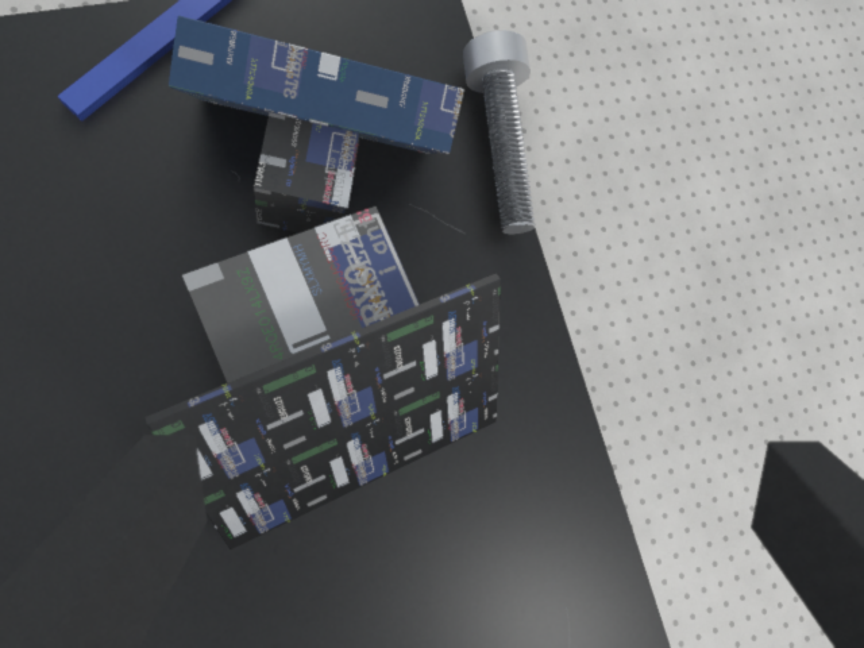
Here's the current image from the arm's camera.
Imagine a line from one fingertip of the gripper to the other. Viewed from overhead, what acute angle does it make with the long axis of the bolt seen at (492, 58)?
83°
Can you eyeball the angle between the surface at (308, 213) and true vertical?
0°
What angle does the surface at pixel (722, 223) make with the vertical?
90°
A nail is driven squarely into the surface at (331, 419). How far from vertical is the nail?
53°
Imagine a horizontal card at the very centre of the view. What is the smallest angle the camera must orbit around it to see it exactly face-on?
16°
